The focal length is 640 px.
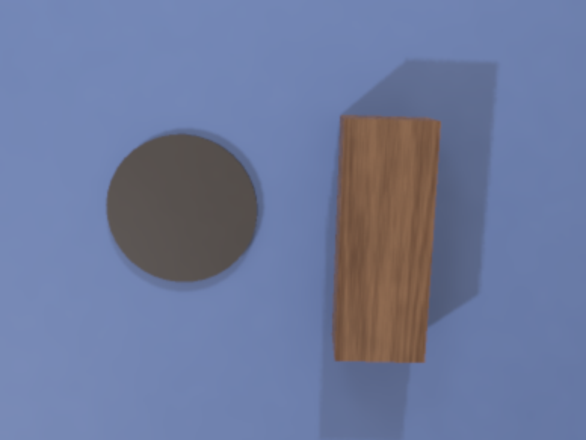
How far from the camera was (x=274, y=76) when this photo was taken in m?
0.354

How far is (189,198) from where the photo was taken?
366mm

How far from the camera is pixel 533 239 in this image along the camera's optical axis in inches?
14.60

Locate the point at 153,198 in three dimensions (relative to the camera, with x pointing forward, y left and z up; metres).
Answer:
(0.366, 0.080, 0.012)

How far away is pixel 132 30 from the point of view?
1.150 ft

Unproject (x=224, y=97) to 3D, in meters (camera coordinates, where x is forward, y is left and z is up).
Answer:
(0.357, 0.039, 0.069)

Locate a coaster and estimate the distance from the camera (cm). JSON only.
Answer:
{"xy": [181, 207], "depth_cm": 36.7}

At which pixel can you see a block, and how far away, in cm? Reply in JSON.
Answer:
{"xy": [384, 238], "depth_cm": 33.5}

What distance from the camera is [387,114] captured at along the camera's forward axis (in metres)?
0.357

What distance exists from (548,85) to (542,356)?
162 millimetres

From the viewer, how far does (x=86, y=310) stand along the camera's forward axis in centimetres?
38.6

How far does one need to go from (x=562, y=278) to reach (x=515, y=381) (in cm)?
7.0

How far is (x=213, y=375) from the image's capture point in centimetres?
39.3

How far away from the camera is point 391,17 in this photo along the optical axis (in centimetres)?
34.6
